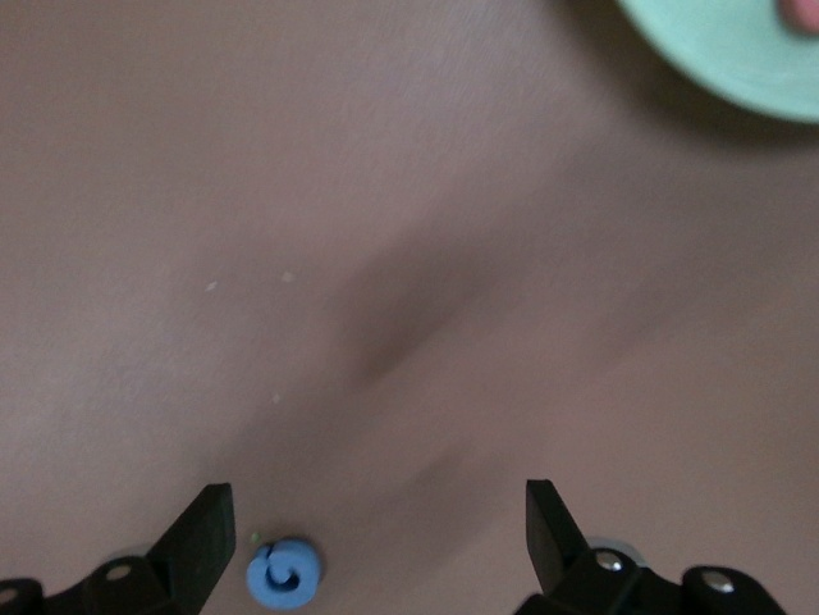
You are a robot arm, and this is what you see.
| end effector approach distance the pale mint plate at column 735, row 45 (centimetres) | 2.7 |
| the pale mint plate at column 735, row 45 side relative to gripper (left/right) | right |
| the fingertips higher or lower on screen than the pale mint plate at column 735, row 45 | lower |
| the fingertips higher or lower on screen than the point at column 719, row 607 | higher |
